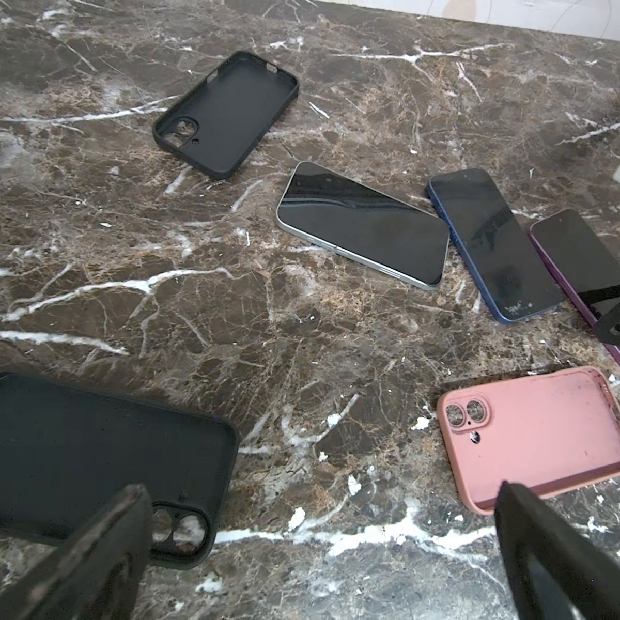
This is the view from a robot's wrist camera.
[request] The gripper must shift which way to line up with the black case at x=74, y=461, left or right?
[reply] Left
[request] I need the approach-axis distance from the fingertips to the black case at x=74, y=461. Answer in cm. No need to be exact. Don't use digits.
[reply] Eight centimetres
